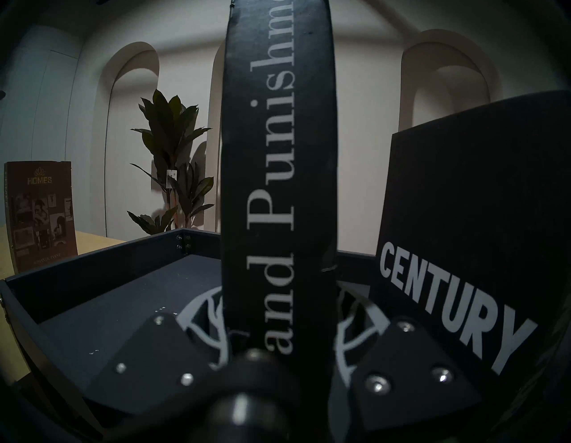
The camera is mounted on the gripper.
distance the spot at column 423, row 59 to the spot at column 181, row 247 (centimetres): 196.6
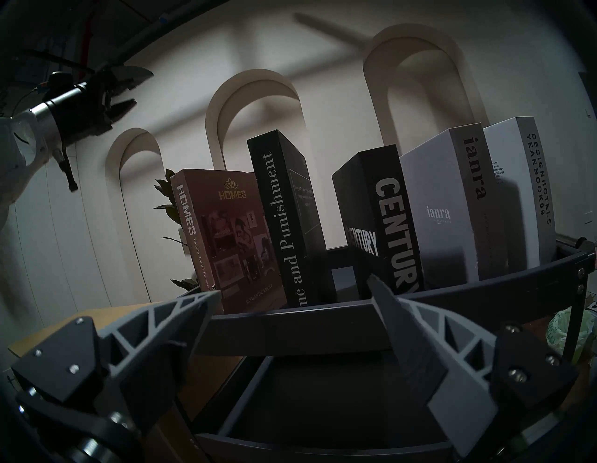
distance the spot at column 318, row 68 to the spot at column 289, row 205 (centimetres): 173.6
